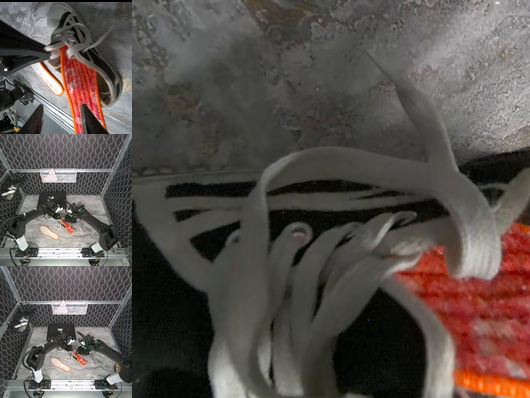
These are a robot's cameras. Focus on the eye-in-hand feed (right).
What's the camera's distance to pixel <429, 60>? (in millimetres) About 213 mm.
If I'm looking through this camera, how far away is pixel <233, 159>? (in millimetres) About 186 mm.
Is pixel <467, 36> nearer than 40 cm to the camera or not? Yep.
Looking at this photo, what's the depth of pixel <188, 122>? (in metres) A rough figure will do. About 0.18 m.
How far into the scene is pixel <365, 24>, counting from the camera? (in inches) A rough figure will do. About 8 in.
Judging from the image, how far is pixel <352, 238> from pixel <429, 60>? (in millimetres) About 112 mm.
